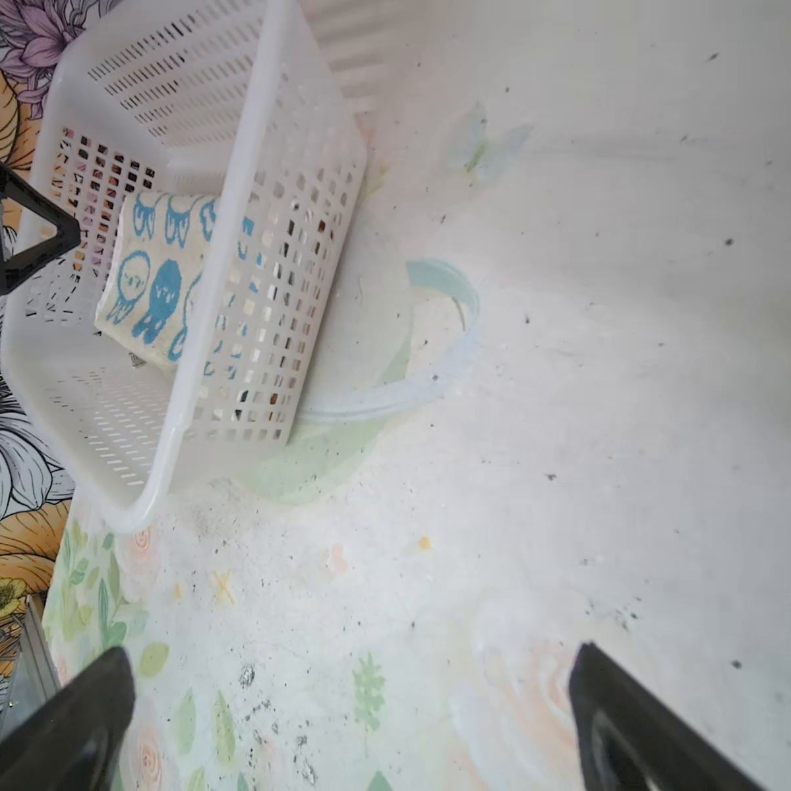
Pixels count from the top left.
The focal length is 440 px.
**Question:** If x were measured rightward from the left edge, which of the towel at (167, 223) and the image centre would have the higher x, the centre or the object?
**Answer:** the centre

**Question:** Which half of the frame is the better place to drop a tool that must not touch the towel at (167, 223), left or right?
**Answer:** right

